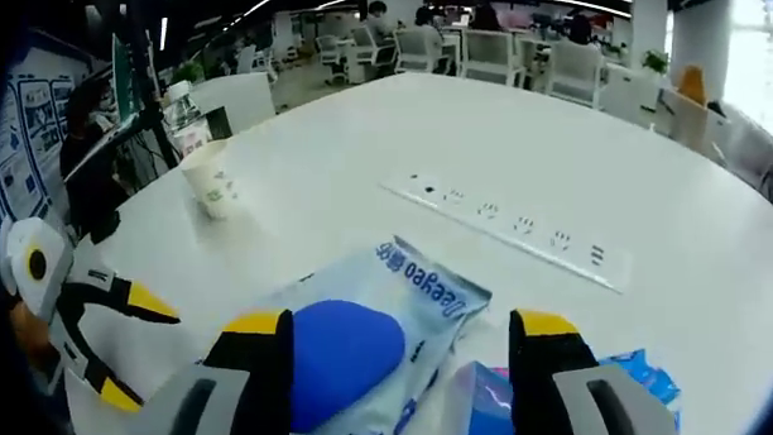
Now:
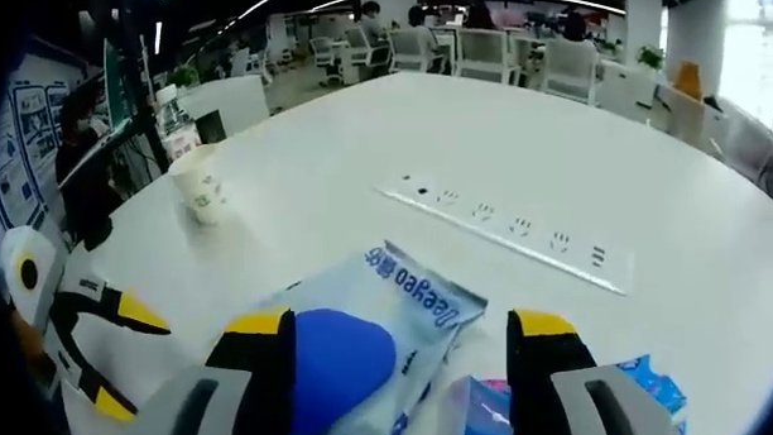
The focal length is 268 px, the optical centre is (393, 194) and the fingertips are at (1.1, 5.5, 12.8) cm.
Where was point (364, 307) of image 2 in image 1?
[375, 299]
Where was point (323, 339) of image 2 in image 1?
[333, 330]
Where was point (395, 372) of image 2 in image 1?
[404, 360]
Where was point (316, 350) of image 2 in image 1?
[324, 341]
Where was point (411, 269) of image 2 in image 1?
[419, 263]
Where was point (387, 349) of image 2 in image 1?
[396, 338]
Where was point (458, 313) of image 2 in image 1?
[464, 304]
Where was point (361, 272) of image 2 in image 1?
[371, 265]
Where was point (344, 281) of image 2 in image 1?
[354, 274]
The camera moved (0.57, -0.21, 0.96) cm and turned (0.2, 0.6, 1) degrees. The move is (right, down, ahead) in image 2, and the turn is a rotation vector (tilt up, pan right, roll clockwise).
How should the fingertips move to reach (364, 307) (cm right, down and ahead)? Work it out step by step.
Match in image 1: (375, 299)
Lens distortion: small
Corrected for the turn = (375, 299) rotated by (-0.2, -0.6, -1) degrees = (374, 300)
Disparity in x = 374 − 364 = 10 px
Pixels from centre = 374 − 393 = -19 px
Depth = (focal length × move right − pixels from centre × move ahead) ÷ disparity = (268 × 0.57 − (-19) × 0.96) ÷ 10 = (152.76 − (-18.24)) ÷ 10 = 171 ÷ 10 = 17.1 cm
Right of the camera ≈ -2.0 cm
Down from the camera ≈ 7.8 cm
From the fingertips = (right, down, depth) − fingertips = (-2.0, 7.8, 17.1) − (1.1, 5.5, 12.8) = (-3.1, 2.3, 4.3) cm
Between the fingers? no
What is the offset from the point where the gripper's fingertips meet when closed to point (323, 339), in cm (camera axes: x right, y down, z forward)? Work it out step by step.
Match in image 1: (333, 330)
Lens distortion: too large to triangulate
Depth by eye ≈ 15.0 cm
Right of the camera ≈ -4.5 cm
Down from the camera ≈ 9.3 cm
From the fingertips = (right, down, depth) − fingertips = (-4.5, 9.3, 15.0) − (1.1, 5.5, 12.8) = (-5.6, 3.8, 2.2) cm
Between the fingers? no
